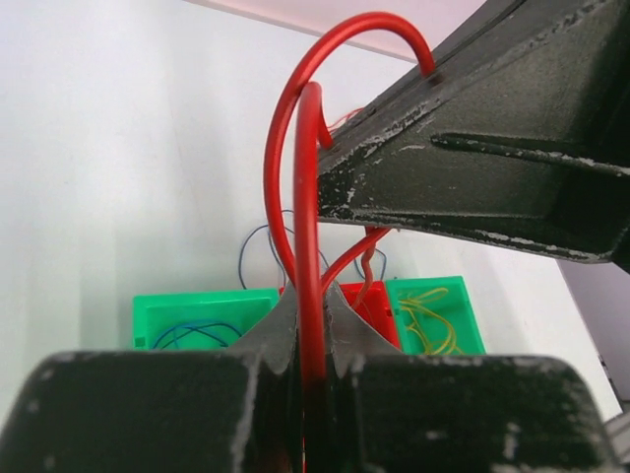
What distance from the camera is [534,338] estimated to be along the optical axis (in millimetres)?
602

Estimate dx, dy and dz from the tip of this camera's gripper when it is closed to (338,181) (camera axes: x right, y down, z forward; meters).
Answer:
(0.008, -0.031, -0.056)

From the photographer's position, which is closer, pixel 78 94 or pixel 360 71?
pixel 78 94

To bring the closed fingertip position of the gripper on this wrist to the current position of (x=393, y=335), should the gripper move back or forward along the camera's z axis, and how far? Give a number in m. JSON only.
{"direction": "forward", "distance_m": 0.234}

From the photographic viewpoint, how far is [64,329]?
324mm

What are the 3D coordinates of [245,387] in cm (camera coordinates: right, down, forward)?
(-0.6, 1.3, 3.3)

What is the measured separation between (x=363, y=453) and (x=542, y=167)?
93 mm

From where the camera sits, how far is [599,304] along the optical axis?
2.335 ft

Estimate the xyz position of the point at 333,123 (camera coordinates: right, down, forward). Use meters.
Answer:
(0.031, -0.171, 0.582)

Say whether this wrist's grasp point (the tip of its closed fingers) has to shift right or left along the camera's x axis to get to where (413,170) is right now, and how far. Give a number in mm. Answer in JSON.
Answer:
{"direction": "right", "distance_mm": 27}

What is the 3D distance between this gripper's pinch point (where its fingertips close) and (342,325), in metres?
0.05

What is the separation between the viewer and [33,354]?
1.009ft

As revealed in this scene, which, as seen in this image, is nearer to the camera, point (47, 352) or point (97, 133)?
point (47, 352)

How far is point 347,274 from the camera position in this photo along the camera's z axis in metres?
0.48

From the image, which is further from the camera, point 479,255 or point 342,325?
point 479,255

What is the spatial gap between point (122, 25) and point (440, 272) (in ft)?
1.75

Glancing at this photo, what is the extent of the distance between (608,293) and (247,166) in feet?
2.29

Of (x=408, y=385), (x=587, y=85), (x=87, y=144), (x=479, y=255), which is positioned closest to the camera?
(x=408, y=385)

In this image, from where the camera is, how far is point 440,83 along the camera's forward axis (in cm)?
8.5

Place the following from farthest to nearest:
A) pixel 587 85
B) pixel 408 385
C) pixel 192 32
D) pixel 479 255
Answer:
pixel 479 255
pixel 192 32
pixel 587 85
pixel 408 385

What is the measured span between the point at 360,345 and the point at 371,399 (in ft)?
0.17

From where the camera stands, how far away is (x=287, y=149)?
515mm

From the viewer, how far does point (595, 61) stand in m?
0.09

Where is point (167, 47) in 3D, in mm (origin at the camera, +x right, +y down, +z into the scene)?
(-187, -243, 494)

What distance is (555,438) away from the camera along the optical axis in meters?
0.03

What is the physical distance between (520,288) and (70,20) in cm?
73.7

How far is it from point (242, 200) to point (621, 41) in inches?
15.82
